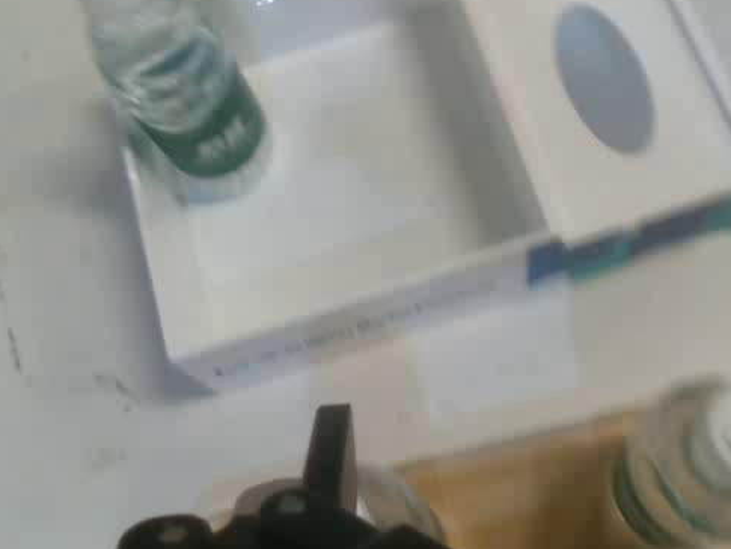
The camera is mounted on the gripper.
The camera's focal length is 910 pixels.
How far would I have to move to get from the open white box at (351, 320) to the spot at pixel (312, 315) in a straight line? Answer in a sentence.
That's roughly 2.9cm.
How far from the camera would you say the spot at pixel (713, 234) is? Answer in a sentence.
It's about 49.4cm away.
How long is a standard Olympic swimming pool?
A standard Olympic swimming pool is 50 metres long.
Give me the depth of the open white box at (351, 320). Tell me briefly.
Close to 44.5cm.
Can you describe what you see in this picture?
A blurry view from above shows a clear bottle with a green label at an open white box, with another bottle on a wooden-looking surface at the lower right and dark gripper parts at the bottom.
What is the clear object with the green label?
It is a clear plastic bottle.
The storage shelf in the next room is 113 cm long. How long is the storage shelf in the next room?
The storage shelf in the next room is 113 cm long.
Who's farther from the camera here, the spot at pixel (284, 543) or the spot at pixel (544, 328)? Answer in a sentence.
The farther one is the spot at pixel (544, 328).
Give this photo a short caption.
Bottles and a white box, seen from above
